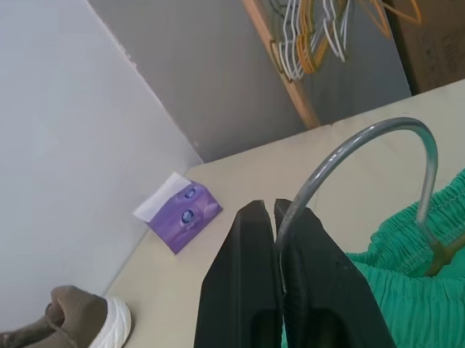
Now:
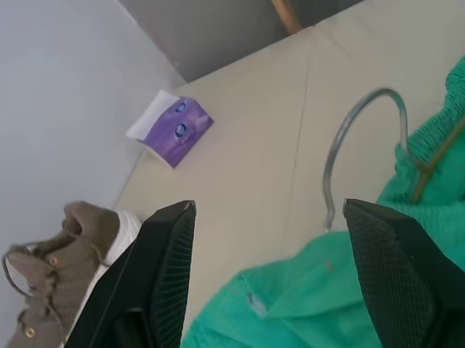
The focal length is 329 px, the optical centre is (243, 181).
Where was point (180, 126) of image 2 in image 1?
[187, 212]
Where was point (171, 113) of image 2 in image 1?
[181, 197]
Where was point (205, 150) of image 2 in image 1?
[209, 240]
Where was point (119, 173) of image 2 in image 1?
[121, 251]
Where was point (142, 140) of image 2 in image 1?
[148, 222]
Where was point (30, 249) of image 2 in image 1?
[5, 338]
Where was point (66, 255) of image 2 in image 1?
out of view
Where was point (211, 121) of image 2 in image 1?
[220, 209]
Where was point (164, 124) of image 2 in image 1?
[172, 208]
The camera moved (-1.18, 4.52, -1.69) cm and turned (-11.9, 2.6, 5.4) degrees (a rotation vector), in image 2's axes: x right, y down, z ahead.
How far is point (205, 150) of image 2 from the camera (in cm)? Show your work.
Same point in image 1: (209, 240)
Lens distortion: small
With the camera's turn undone = (209, 240) rotated by (11.9, -2.6, -5.4) degrees = (197, 175)
Disparity in y = 175 − 150 = 25 px
Pixels from centre = 175 − 181 = -6 px
Depth = (focal length × move down − pixels from centre × move ahead) / disparity = (329 × 4.52 − (-6) × (-1.69)) / 25 = (1487.08 − 10.14) / 25 = 1476.94 / 25 = 59.1 cm
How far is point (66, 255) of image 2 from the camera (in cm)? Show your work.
Same point in image 1: out of view, so can't triangulate
Depth ≈ 42.4 cm
